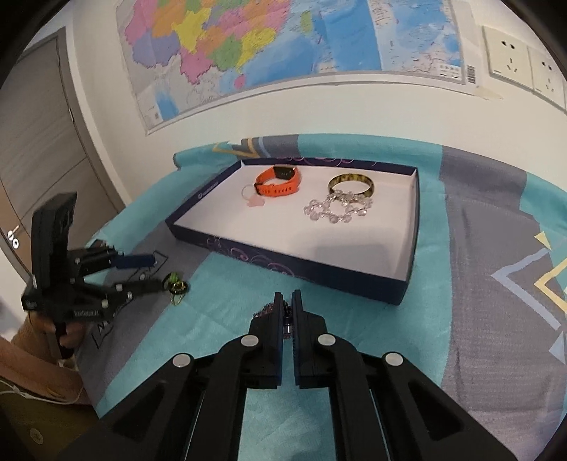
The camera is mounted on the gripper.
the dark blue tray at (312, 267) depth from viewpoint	16.7 centimetres
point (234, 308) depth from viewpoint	18.4 centimetres
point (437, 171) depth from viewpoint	26.8 centimetres
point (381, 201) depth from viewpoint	24.2 centimetres
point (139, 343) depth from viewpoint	17.0 centimetres
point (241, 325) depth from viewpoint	17.0 centimetres
